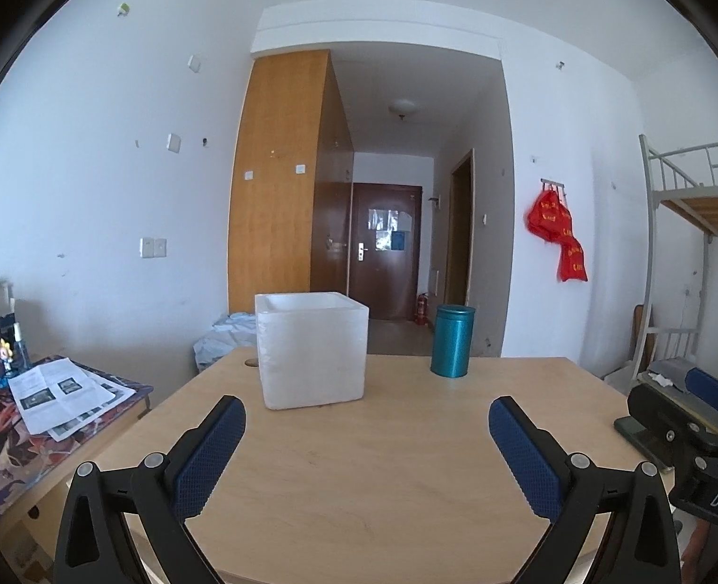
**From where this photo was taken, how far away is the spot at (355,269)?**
14.0 ft.

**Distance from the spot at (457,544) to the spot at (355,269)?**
13.6 ft.

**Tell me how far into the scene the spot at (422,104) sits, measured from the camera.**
7.8 ft.

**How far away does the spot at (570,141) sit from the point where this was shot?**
4.8 ft.

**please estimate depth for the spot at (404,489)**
0.9 ft.

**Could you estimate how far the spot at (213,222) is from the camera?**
5.2 ft.

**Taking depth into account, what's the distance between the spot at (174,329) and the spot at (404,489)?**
4.6 ft.

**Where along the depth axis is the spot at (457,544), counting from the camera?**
0.6 ft.

